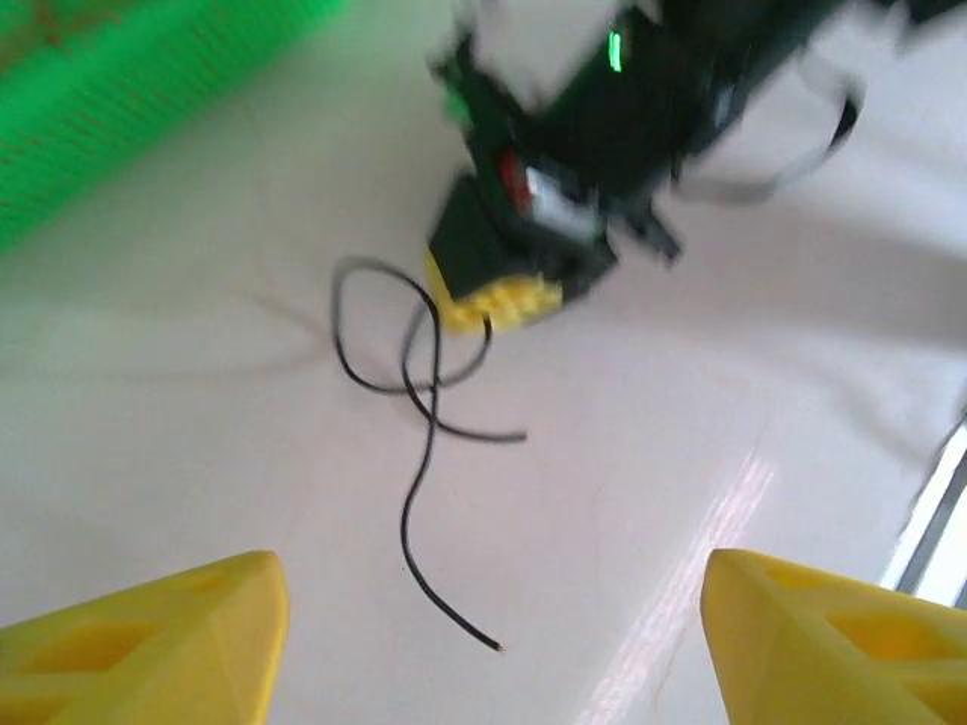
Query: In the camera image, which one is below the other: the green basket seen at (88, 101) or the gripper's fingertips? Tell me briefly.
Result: In the camera image, the gripper's fingertips are below the green basket seen at (88, 101).
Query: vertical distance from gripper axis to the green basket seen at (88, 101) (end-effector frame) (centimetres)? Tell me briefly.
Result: It's 6.3 cm up.
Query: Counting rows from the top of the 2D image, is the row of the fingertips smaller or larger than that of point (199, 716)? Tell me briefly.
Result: The row number is smaller for the fingertips.
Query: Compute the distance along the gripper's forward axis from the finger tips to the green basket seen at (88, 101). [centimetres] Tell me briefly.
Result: 19.9 cm or so.
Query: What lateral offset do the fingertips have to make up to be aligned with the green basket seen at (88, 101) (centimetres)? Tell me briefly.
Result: Looks like 16.9 cm to the left.
